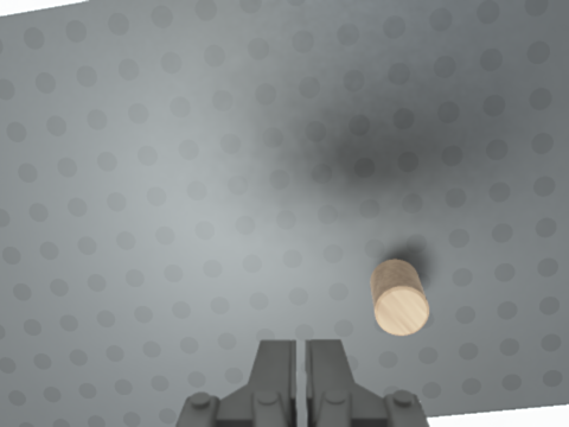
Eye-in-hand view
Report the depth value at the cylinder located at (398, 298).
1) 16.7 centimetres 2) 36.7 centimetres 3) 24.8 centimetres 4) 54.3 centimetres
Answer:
3)
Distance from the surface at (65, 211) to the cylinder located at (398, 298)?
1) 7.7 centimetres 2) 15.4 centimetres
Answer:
2)
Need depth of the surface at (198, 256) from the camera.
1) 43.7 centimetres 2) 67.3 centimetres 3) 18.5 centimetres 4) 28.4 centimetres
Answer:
4)
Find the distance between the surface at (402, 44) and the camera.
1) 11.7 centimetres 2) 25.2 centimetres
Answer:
2)
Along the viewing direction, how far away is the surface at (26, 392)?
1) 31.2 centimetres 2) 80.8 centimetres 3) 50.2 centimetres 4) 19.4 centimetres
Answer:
1)
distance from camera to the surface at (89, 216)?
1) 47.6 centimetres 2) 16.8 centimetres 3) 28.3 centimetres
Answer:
3)
